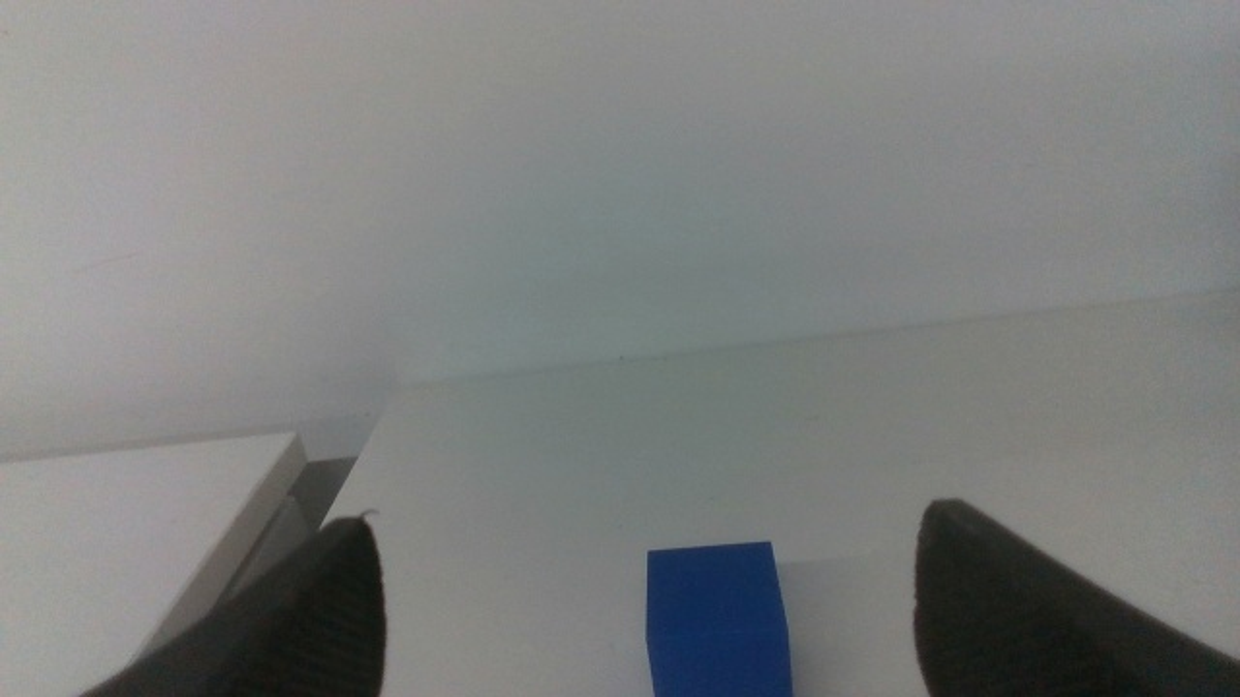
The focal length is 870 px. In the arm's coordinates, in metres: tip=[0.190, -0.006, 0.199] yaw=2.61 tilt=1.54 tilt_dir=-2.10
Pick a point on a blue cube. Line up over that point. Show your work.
Blue cube: at (715, 618)
Going straight down, the gripper lands: below the picture
Error right in the picture ≈ 0.015 m
Error up in the picture ≈ 0.153 m
Picture right, in the arm's axes = (cos(yaw), sin(yaw)) = (cos(2.61), sin(2.61)) = (-0.862, 0.507)
Picture up, in the arm's axes = (-sin(yaw), cos(yaw)) = (-0.507, -0.862)
Move = error right * picture right + error up * picture up = 0.015 * (-0.862, 0.507) + 0.153 * (-0.507, -0.862) = (-0.091, -0.124) m
Target = tip + move = (0.190, -0.006) + (-0.091, -0.124) = (0.099, -0.130) m
Distance to move = sqrt((-0.091)^2 + (-0.124)^2) = 0.154 m
Lined up before moving (within 0.02 m)? 0.154 >= 0.02, so no
